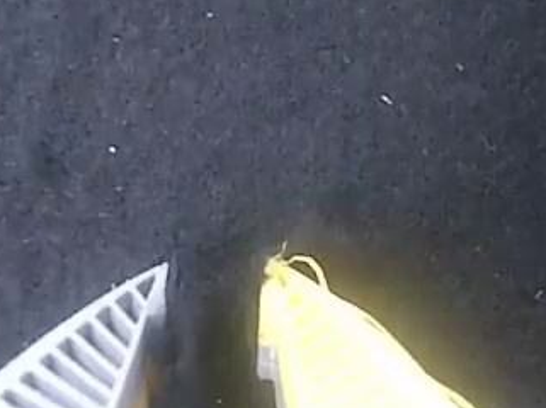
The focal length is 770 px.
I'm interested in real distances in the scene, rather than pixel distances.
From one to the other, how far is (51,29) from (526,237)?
0.302ft

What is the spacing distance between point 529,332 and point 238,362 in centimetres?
5.1

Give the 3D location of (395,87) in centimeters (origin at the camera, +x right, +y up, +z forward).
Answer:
(2.2, 2.1, 13.7)

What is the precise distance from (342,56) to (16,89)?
5.9 centimetres

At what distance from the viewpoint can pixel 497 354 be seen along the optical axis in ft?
0.450

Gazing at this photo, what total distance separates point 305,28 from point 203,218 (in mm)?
39

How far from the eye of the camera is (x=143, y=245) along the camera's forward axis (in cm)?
13.6

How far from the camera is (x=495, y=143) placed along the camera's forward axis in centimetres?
13.8

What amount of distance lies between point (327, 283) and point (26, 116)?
0.061m

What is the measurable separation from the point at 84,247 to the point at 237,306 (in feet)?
0.095

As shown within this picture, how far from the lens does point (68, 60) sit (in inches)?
5.37

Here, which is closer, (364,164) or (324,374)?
(324,374)

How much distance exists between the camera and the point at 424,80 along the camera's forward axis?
137 mm

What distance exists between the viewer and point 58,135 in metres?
0.136

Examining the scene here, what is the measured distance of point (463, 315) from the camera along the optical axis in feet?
0.450

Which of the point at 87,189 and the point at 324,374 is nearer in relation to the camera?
the point at 324,374

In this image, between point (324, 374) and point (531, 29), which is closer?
point (324, 374)

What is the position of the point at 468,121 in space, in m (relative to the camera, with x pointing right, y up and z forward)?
(0.035, 0.015, 0.138)

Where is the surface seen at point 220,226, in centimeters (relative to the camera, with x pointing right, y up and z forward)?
(-0.9, -0.4, 13.6)

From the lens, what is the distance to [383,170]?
5.40 inches

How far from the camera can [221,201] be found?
137 mm
